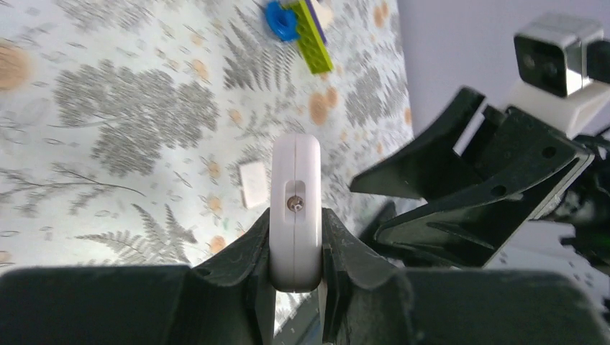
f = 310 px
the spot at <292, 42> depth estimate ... 39.4 cm
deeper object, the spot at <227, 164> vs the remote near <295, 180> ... the spot at <227, 164>
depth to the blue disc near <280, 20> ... 36.0 cm
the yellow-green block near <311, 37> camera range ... 38.6 cm
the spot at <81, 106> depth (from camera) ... 21.7 cm
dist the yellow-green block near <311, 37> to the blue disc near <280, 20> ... 4.5 cm
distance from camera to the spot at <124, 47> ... 23.7 cm
